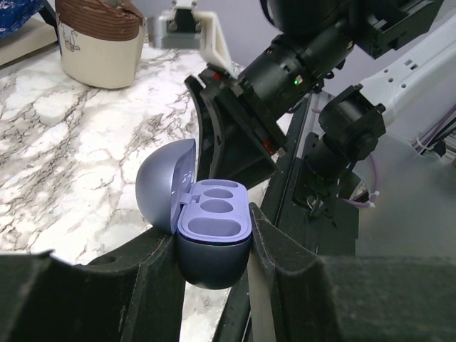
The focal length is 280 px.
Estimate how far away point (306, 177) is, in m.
0.469
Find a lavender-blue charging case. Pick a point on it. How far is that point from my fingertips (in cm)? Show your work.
Where the fingertips would meet: pixel (217, 209), depth ~ 14.9 cm
Lavender-blue charging case: pixel (208, 213), depth ~ 10.4 cm
Ahead = object depth - fingertip depth = 10.4 - 14.9 = -4.5 cm
Right of the fingertips ~ -0.2 cm
Down from the fingertips ~ -0.4 cm
Straight-line distance = sqrt(ahead**2 + right**2 + down**2) = sqrt((-4.5)**2 + (-0.2)**2 + (-0.4)**2) = 4.5 cm
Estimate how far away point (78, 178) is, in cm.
33.7
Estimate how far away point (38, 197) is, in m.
0.306
